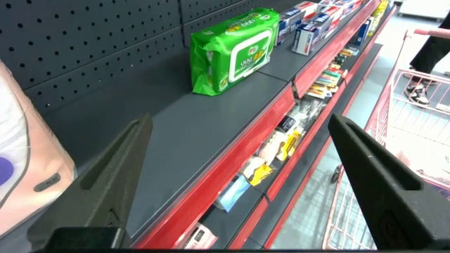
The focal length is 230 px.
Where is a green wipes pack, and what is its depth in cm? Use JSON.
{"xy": [232, 48], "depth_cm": 38.5}
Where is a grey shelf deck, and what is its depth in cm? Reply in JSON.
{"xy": [182, 133], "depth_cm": 36.5}
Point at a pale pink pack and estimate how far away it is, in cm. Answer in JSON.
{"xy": [25, 169], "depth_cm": 24.3}
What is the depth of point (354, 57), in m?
1.372
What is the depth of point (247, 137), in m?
0.376
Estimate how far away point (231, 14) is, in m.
0.721
